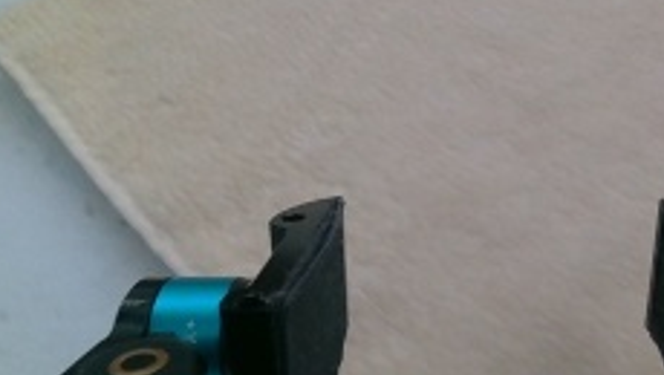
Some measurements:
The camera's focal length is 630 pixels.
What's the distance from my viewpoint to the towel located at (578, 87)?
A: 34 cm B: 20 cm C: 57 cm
B
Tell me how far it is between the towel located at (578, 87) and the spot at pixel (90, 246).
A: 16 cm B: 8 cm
A
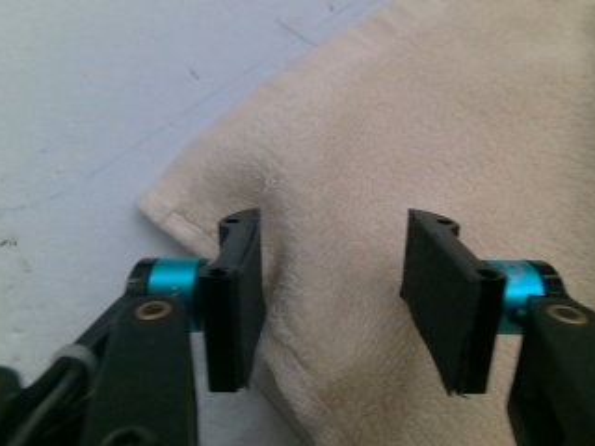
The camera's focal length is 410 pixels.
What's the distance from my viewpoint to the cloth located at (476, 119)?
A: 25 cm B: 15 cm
B
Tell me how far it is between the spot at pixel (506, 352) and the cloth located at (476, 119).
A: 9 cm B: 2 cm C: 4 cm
A
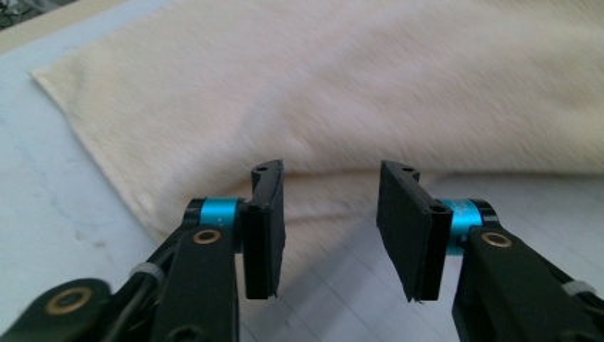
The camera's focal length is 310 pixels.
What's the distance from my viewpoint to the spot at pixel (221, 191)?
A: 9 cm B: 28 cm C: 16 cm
C
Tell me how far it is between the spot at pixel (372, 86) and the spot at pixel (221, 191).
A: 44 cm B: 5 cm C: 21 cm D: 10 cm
D
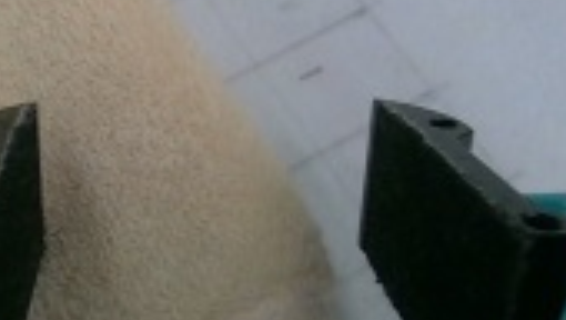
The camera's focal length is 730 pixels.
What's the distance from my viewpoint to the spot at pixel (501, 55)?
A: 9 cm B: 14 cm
B
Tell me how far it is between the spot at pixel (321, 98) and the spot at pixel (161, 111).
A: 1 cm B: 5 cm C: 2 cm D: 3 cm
D
